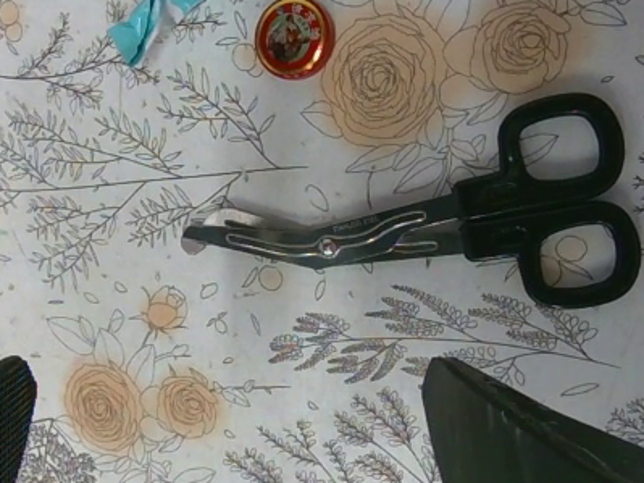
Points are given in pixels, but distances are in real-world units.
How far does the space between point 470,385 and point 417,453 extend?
12.5cm

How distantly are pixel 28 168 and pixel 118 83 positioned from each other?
56 mm

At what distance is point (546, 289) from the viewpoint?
0.220m

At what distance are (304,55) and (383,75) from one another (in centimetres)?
2.6

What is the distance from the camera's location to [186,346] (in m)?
0.266

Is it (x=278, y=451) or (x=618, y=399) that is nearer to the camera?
(x=618, y=399)

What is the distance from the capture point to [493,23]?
0.218m

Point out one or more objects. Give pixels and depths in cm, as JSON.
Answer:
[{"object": "small round tin", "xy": [294, 36], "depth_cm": 22.8}]

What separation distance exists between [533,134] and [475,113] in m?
0.018

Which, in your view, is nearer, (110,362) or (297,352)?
(297,352)

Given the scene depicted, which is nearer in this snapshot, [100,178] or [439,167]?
[439,167]

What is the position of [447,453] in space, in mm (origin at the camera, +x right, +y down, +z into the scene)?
(24, 42, 139)

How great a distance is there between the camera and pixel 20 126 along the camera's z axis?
10.86 inches

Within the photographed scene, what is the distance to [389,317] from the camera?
0.786ft

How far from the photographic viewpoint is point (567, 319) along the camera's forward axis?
223mm

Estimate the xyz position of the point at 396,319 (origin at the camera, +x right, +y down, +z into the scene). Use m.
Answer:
(0.024, 0.026, 0.239)

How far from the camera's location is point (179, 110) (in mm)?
253

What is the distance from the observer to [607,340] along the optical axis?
0.220 metres
